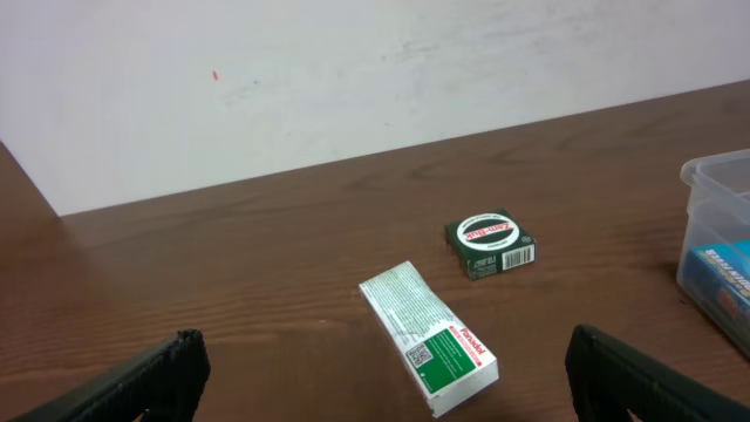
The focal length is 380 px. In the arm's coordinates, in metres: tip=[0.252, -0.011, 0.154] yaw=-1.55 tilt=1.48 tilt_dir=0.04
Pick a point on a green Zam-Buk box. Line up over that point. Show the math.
Green Zam-Buk box: pixel (493, 244)
Where the gripper would land: below the image
Gap right in the image ≈ 0.079 m
Gap up in the image ≈ 0.206 m
Image right, in the arm's axes = (cos(yaw), sin(yaw)) = (cos(-1.55), sin(-1.55)) = (0.021, -1.000)
Image up, in the arm's axes = (-sin(yaw), cos(yaw)) = (1.000, 0.021)
Move = gap right × image right + gap up × image up = 0.079 × (0.021, -1.000) + 0.206 × (1.000, 0.021) = (0.208, -0.075) m
New position = tip + move = (0.252, -0.011) + (0.208, -0.075) = (0.460, -0.086) m
Distance to move = √(0.208² + (-0.075)²) = 0.221 m
Already lined up (within 0.02 m)? 0.221 ≥ 0.02, so no
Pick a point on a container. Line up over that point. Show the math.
Container: pixel (715, 259)
Where the gripper would land: below the image
Gap right in the image ≈ 0.203 m
Gap up in the image ≈ 0.129 m
Image right, in the arm's axes = (cos(yaw), sin(yaw)) = (cos(-1.55), sin(-1.55)) = (0.021, -1.000)
Image up, in the arm's axes = (-sin(yaw), cos(yaw)) = (1.000, 0.021)
Move = gap right × image right + gap up × image up = 0.203 × (0.021, -1.000) + 0.129 × (1.000, 0.021) = (0.133, -0.200) m
New position = tip + move = (0.252, -0.011) + (0.133, -0.200) = (0.385, -0.211) m
Distance to move = √(0.133² + (-0.200)²) = 0.240 m
Already lined up (within 0.02 m)? 0.240 ≥ 0.02, so no
